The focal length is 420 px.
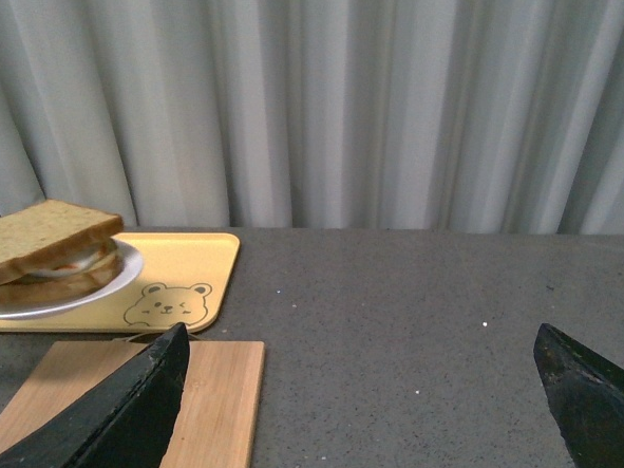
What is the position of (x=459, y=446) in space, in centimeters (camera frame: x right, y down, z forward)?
(13.4, 19.3, 37.5)

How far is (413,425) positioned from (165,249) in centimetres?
46.7

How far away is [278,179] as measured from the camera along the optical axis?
0.708m

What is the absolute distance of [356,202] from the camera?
0.739 meters

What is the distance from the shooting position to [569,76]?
611 millimetres

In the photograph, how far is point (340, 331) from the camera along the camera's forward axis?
1.667 feet

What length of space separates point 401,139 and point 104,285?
484mm

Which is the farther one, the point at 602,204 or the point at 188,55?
the point at 602,204

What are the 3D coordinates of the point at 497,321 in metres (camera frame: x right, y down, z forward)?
(0.233, 0.110, 0.519)

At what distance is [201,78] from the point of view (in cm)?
63.0

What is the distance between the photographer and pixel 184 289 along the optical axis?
0.584 m

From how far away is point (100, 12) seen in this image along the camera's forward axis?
59.5 cm

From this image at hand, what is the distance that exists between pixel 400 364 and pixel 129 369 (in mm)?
418

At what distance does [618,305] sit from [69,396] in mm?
661

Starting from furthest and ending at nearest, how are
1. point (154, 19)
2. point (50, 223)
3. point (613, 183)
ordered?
point (613, 183)
point (154, 19)
point (50, 223)

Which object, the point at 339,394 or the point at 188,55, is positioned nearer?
the point at 339,394

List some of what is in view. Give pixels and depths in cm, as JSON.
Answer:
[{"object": "plate", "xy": [129, 267], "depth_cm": 43.5}]

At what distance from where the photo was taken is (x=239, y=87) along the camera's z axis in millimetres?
638
